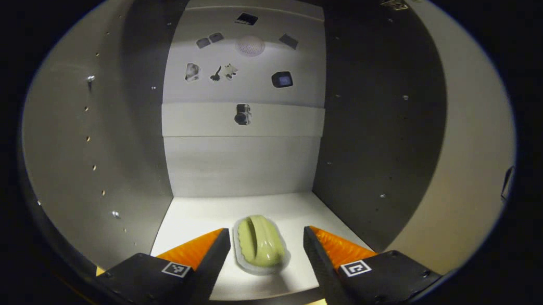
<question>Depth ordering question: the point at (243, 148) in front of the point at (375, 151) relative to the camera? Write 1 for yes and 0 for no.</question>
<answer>0</answer>
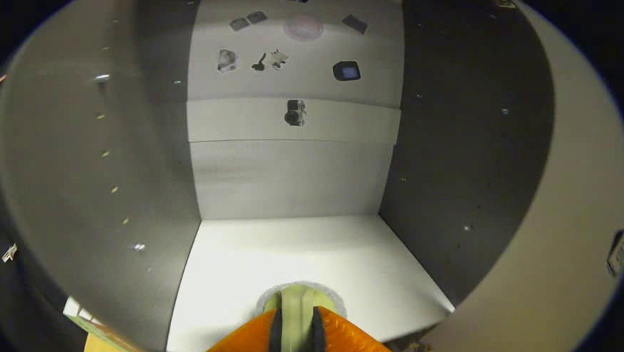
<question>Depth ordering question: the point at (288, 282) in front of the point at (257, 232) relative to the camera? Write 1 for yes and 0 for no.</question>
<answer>1</answer>
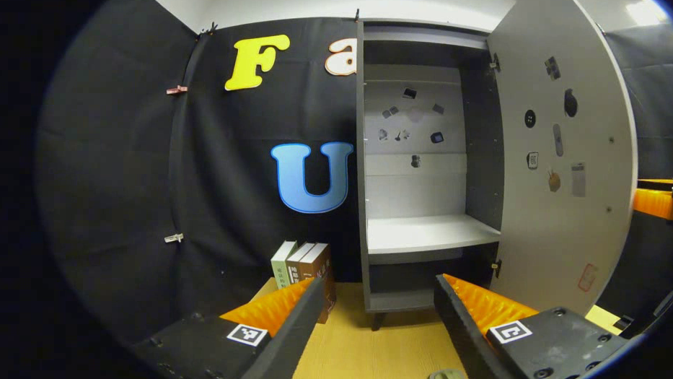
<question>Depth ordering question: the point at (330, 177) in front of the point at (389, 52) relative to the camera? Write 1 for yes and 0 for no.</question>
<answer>0</answer>
